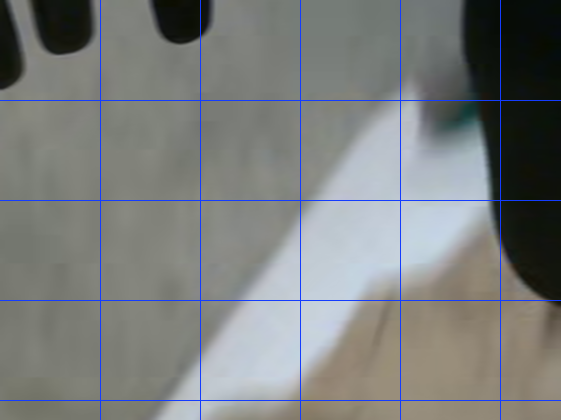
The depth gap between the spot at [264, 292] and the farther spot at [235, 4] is 16.4 cm.
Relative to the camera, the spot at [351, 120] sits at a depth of 98.9 cm.
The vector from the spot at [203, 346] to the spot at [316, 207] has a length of 23.1 cm.
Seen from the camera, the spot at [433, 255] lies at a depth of 54.0 cm.
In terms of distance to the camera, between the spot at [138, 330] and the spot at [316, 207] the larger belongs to the spot at [316, 207].
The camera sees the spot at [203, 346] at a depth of 75.3 cm.
